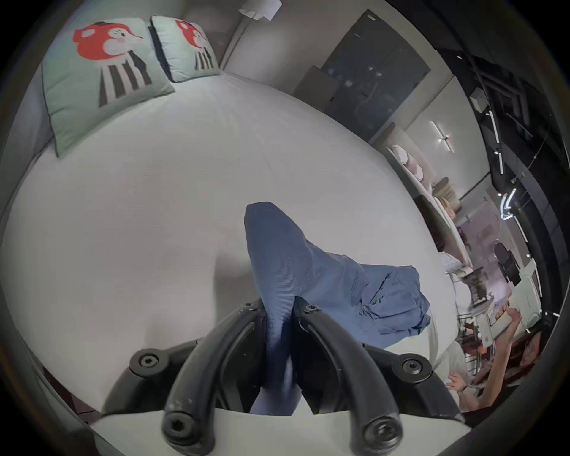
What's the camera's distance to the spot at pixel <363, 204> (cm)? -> 44.7 centimetres
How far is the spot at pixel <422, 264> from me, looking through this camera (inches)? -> 19.0 inches
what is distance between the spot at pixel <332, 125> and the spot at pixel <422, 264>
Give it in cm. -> 89.5 centimetres
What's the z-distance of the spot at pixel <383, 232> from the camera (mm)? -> 422 millimetres
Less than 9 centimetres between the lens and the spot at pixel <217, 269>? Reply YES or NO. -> NO
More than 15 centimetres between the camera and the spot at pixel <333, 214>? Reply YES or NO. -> YES
